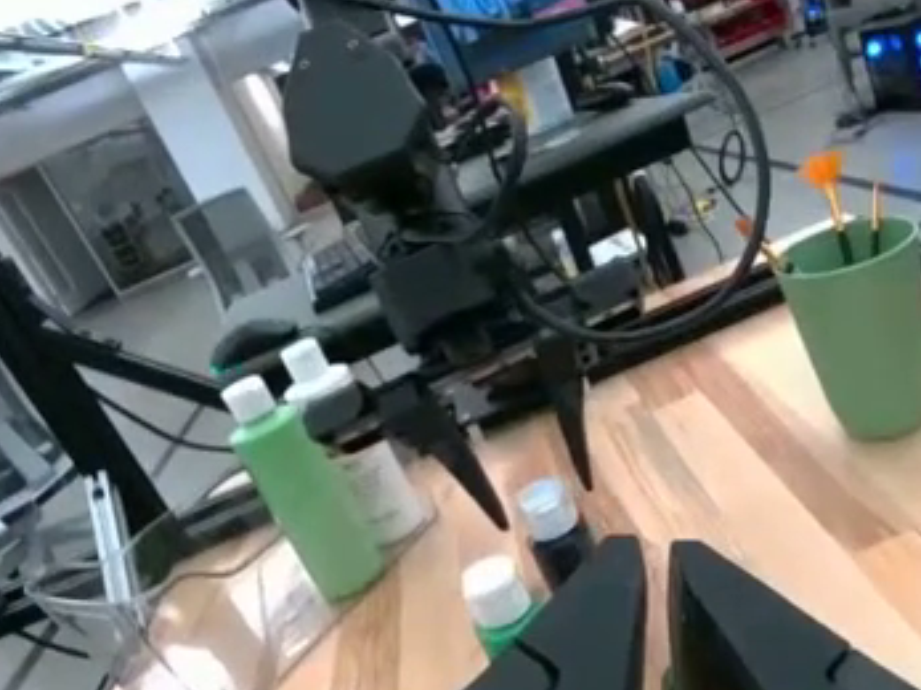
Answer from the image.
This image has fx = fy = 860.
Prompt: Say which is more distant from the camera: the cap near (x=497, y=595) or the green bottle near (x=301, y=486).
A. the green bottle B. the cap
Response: A

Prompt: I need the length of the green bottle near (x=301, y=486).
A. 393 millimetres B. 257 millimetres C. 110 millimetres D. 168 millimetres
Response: D

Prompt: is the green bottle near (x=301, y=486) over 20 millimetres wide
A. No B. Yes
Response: B

